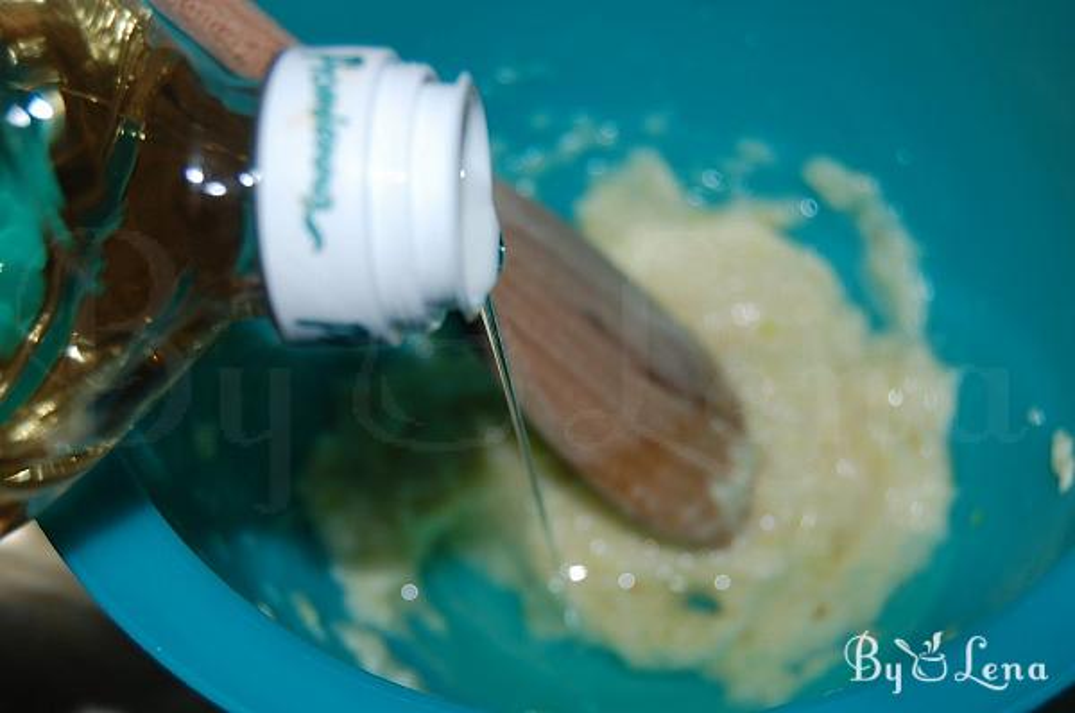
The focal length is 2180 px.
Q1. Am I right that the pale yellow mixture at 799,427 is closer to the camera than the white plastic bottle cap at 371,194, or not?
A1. no

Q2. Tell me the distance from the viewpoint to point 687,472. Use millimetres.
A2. It's roughly 345 mm from the lens.

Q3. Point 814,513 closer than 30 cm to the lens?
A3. no

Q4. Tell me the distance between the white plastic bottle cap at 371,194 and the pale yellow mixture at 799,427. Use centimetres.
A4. Close to 16.0 cm.

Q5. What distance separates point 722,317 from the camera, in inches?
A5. I'd estimate 15.1 in.

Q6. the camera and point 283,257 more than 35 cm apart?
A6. no

